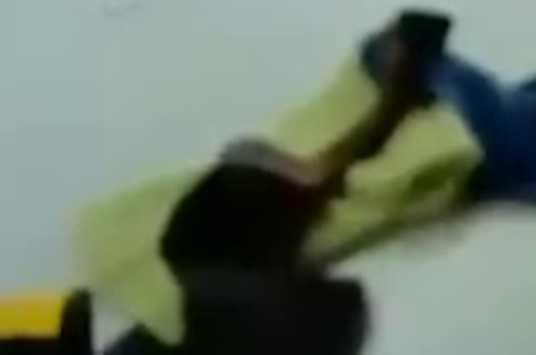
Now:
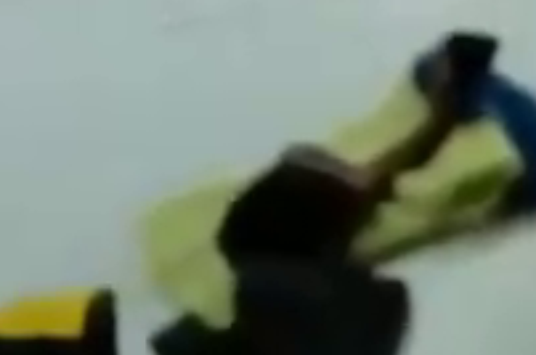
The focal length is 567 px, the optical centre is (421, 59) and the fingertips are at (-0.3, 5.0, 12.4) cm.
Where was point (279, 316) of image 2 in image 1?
[230, 329]
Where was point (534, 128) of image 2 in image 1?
[492, 111]
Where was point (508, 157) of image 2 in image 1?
[465, 143]
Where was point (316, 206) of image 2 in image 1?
[262, 210]
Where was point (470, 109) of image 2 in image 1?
[424, 93]
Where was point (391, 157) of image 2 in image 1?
[341, 148]
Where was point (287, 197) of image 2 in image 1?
[231, 200]
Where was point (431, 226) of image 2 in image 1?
[386, 220]
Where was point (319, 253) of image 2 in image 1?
[268, 257]
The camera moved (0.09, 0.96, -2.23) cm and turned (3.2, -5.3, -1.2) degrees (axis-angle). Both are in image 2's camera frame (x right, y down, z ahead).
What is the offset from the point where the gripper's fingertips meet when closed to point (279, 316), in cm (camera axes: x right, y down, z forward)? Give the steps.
Same point in image 1: (230, 329)
Lens distortion: too large to triangulate
Depth ~ 26.1 cm
Right of the camera ~ -7.2 cm
Down from the camera ~ 13.2 cm
From the fingertips = (right, down, depth) - fingertips = (-7.2, 13.2, 26.1) - (-0.3, 5.0, 12.4) = (-6.9, 8.2, 13.7) cm
Between the fingers? no
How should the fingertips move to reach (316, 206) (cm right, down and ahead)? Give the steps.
Same point in image 1: (262, 210)
Lens distortion: significant, but it mostly cancels in the depth
With the camera's turn undone = (262, 210) rotated by (-3.2, 5.3, 1.2) degrees = (312, 238)
Shift in y = 238 - 206 = 32 px
Pixels from centre = 238 - 59 = 179 px
Depth = (focal length * move down - pixels from centre * move ahead) / shift = (567 * 0.96 - 179 * (-2.23)) / 32 = (544.32 - (-399.17)) / 32 = 943.49 / 32 = 29.5 cm
Right of the camera ~ -5.7 cm
Down from the camera ~ 8.0 cm
From the fingertips = (right, down, depth) - fingertips = (-5.7, 8.0, 29.5) - (-0.3, 5.0, 12.4) = (-5.4, 3.0, 17.1) cm
Between the fingers? no
